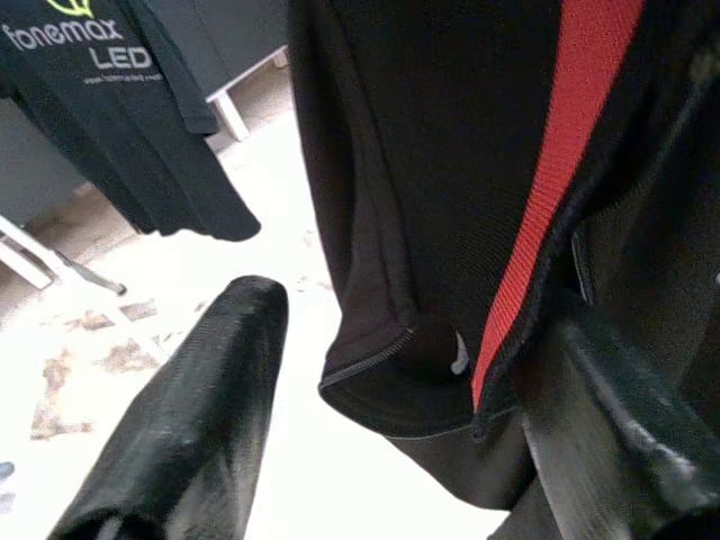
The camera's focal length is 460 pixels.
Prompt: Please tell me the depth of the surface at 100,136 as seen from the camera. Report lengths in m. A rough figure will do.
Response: 0.80

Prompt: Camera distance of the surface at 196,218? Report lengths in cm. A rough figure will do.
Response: 92

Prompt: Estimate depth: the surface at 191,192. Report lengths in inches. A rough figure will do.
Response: 33

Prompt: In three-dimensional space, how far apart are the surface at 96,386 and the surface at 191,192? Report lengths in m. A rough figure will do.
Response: 0.49

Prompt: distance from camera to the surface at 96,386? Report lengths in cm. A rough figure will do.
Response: 98

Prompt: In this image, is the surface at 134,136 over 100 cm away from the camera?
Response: Nope

